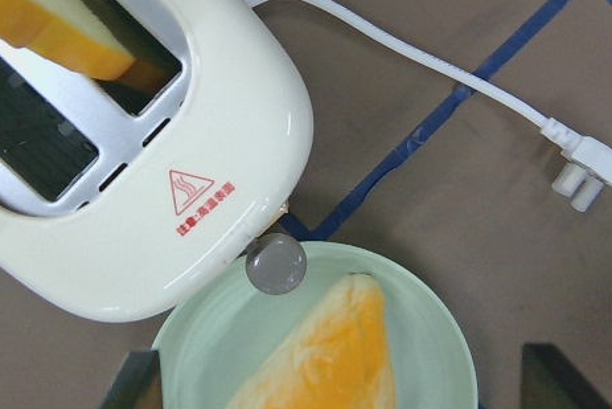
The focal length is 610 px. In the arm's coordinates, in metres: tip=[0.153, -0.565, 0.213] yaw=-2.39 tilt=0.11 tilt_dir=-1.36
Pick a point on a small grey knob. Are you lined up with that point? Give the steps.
Small grey knob: pixel (276, 260)
Spot straight below the gripper: (293, 230)
Gap right in the image ~ -0.013 m
Gap up in the image ~ 0.011 m, ignoring height (the point only appears below the landing spot because of the viewpoint)
Image right, in the arm's axes = (cos(yaw), sin(yaw)) = (cos(-2.39), sin(-2.39)) = (-0.731, -0.683)
Image up, in the arm's axes = (-sin(yaw), cos(yaw)) = (0.683, -0.731)
Move = gap right * image right + gap up * image up = -0.013 * (-0.731, -0.683) + 0.011 * (0.683, -0.731) = (0.017, 0.001) m
Goal = tip + move = (0.153, -0.565) + (0.017, 0.001) = (0.170, -0.564) m
Distance to move = sqrt(0.017**2 + 0.001**2) = 0.017 m
Lined up (within 0.02 m)? 0.017 < 0.02, so yes
